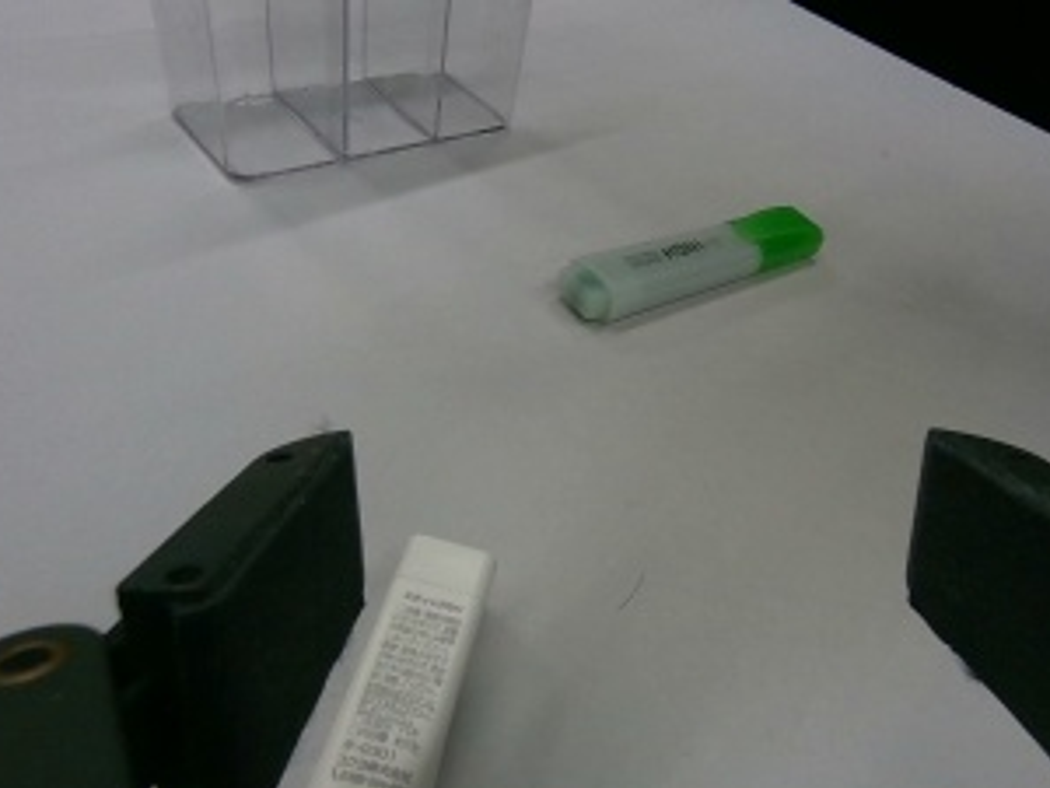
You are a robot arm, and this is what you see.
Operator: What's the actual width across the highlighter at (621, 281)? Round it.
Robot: 2 cm.
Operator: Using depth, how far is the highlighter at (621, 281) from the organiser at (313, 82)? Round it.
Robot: 13 cm.
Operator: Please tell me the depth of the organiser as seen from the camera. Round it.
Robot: 26 cm.
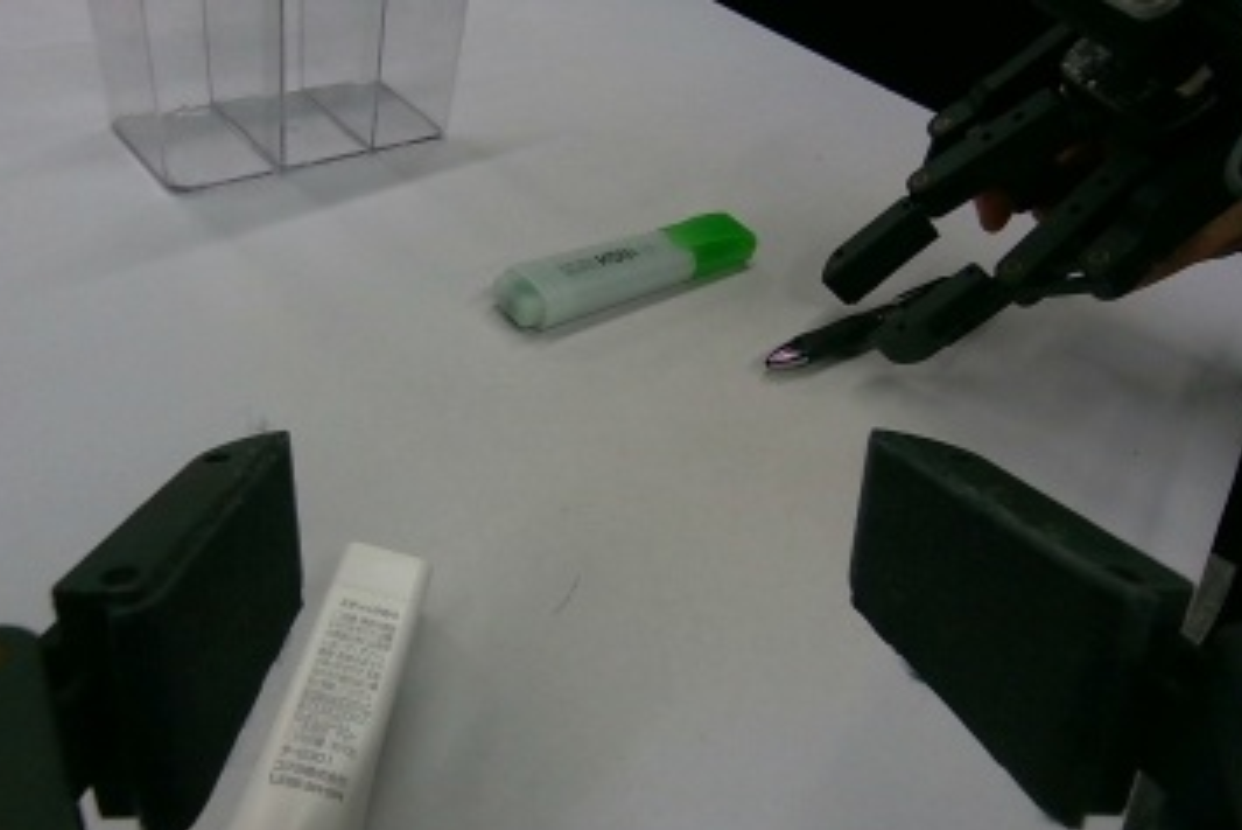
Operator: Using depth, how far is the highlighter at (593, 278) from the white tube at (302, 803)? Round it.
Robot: 19 cm.
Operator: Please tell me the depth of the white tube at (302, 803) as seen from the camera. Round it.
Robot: 13 cm.
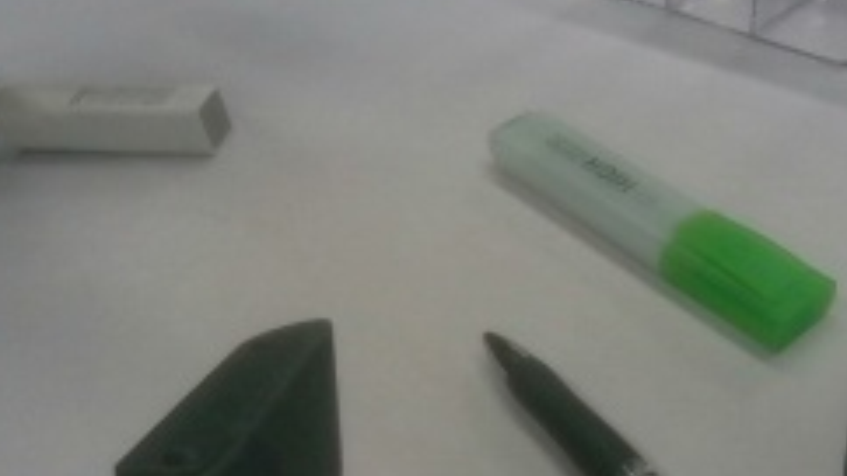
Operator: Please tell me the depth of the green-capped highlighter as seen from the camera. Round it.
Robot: 20 cm.
